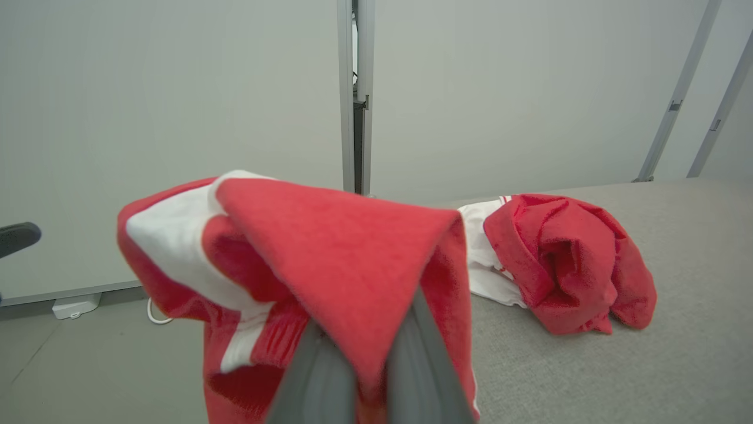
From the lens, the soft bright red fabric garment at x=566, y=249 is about 22 cm away.
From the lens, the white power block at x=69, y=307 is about 69 cm away.
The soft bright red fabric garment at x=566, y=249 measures 9 cm across.
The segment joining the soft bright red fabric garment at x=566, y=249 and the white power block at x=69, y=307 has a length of 105 cm.
